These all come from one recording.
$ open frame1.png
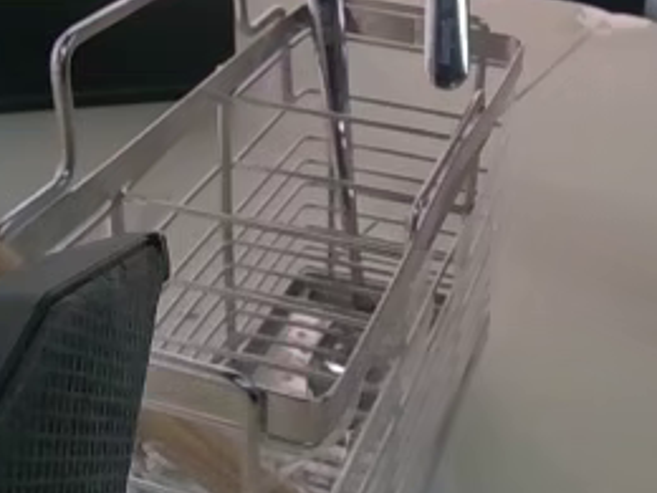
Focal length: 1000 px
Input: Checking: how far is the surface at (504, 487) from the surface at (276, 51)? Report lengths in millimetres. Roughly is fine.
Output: Approximately 164mm
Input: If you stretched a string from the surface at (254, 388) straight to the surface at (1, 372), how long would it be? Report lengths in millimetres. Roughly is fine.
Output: Approximately 104mm
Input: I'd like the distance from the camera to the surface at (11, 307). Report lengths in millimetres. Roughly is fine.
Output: Approximately 78mm
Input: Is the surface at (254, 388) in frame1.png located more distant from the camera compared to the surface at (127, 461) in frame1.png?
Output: Yes
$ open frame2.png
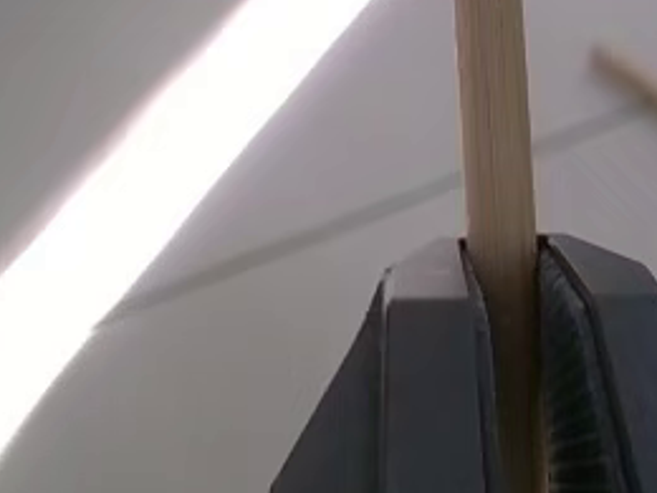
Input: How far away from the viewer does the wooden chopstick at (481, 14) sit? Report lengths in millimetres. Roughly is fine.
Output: Approximately 98mm
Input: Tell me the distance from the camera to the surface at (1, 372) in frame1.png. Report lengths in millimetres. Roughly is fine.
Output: Approximately 70mm
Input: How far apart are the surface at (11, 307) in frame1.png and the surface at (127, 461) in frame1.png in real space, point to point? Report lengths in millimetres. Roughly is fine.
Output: Approximately 23mm
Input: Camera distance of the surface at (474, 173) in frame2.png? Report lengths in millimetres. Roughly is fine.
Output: Approximately 98mm
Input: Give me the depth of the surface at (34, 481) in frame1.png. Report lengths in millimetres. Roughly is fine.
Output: Approximately 72mm
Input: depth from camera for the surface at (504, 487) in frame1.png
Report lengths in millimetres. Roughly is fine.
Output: Approximately 341mm
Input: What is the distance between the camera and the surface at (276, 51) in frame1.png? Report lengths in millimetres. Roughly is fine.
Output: Approximately 318mm
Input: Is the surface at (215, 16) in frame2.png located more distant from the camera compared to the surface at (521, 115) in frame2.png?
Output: Yes
